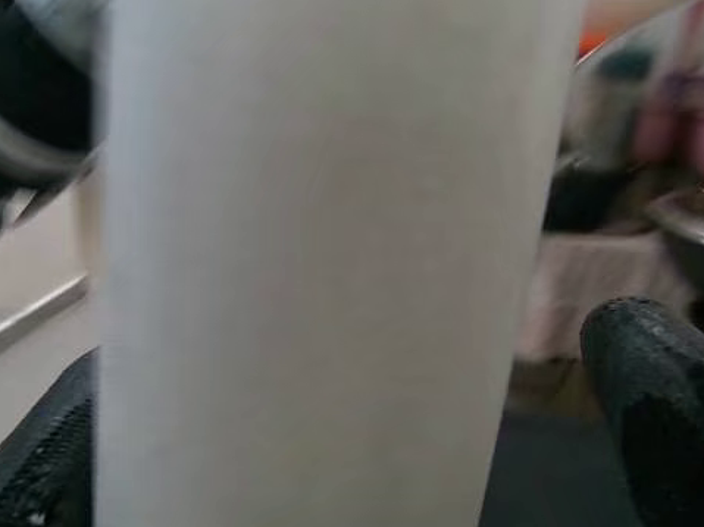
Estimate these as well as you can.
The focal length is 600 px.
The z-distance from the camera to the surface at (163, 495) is 2.3 in.
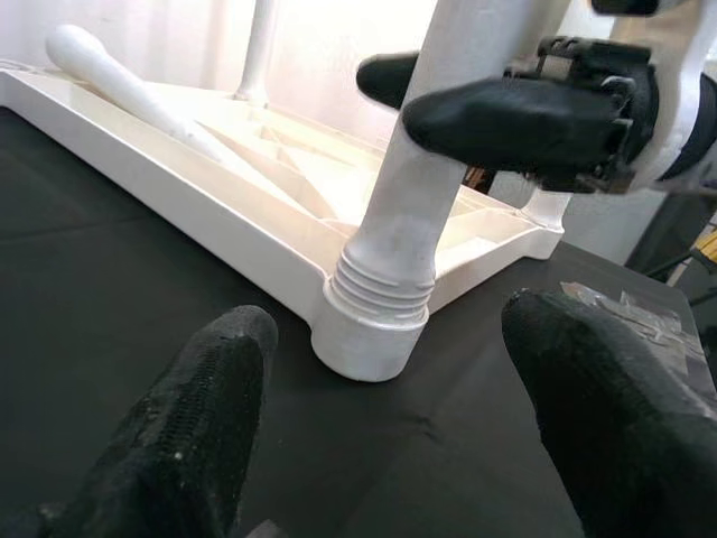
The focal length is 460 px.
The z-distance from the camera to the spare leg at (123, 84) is 15.3 in.
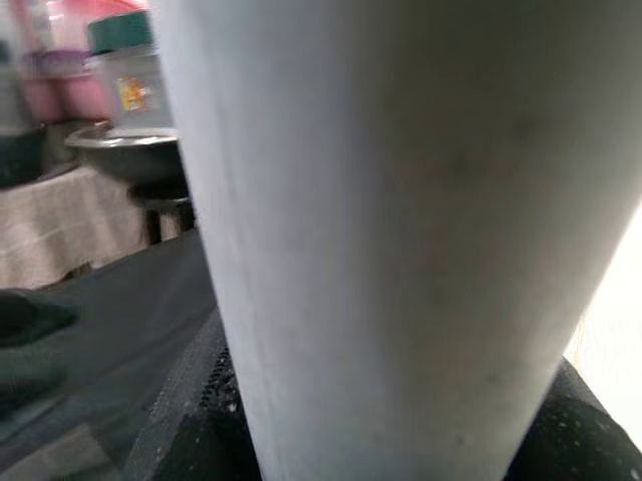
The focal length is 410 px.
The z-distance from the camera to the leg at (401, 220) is 1.8 in.
